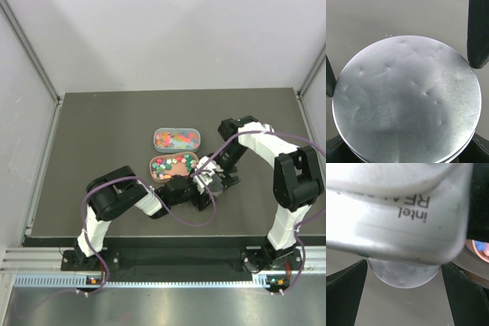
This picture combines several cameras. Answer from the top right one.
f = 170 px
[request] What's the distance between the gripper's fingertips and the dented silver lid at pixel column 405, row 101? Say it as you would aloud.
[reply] Six centimetres.
